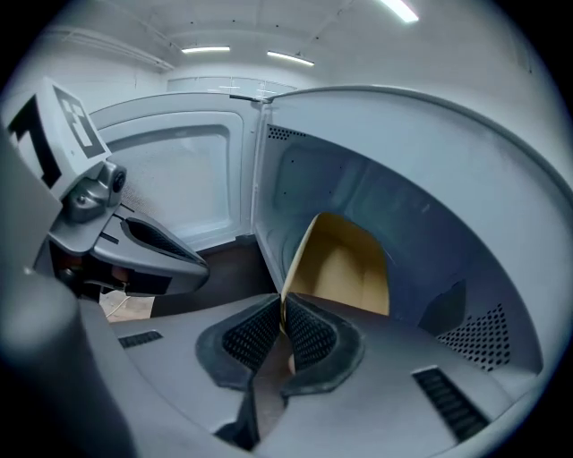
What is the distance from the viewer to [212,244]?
240mm

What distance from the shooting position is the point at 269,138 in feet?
0.53

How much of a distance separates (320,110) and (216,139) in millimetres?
141

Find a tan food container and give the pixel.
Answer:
(344, 264)

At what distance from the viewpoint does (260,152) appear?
17.3 centimetres

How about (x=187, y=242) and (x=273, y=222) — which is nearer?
(x=187, y=242)

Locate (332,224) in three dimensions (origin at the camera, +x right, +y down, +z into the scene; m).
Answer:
(0.067, -0.001, 0.182)

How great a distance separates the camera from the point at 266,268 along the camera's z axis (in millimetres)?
242

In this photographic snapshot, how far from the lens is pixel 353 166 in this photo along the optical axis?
11.11 inches

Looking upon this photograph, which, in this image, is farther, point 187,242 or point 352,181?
point 352,181

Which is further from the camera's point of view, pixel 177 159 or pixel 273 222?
pixel 273 222

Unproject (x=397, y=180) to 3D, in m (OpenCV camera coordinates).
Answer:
(0.240, -0.098, 0.231)

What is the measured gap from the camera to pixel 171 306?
6.17 inches

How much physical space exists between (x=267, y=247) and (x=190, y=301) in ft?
0.51

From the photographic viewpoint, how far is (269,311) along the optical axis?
8.9 centimetres

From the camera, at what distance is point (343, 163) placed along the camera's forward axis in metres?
0.27

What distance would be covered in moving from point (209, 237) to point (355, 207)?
347 millimetres

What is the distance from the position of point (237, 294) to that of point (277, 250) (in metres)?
0.10
